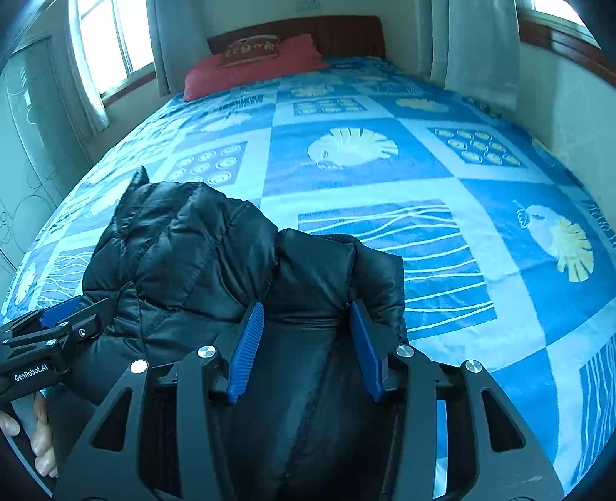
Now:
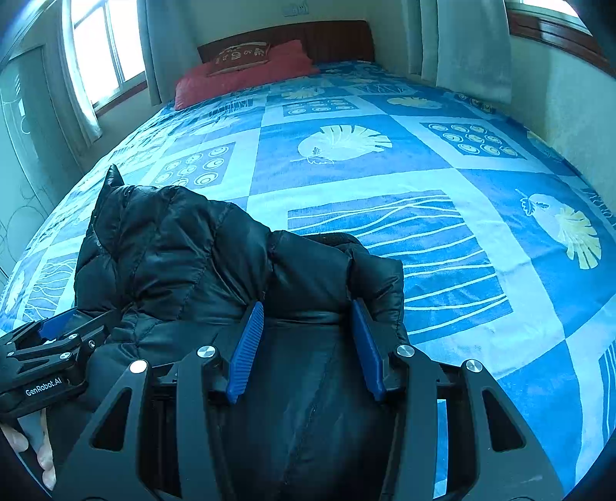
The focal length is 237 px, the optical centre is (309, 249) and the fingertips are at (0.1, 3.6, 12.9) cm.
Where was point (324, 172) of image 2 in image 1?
[332, 177]
